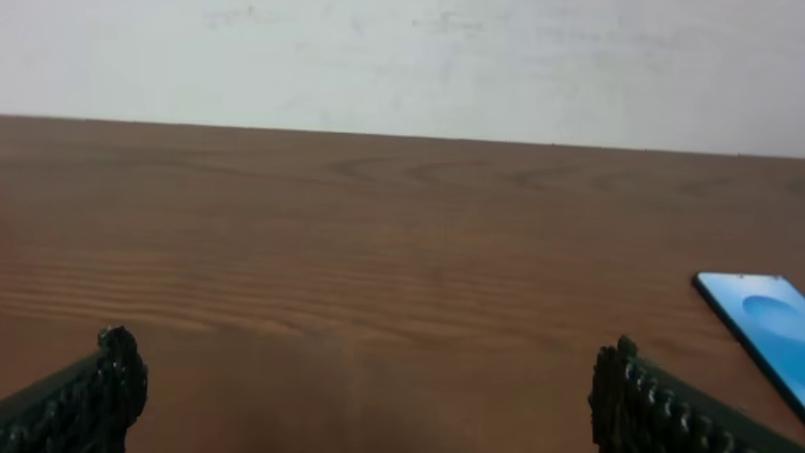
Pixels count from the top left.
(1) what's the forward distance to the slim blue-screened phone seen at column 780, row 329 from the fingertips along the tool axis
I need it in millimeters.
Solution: 193 millimeters
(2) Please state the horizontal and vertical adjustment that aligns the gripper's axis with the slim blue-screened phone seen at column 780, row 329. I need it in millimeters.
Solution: right: 295 millimeters, down: 153 millimeters
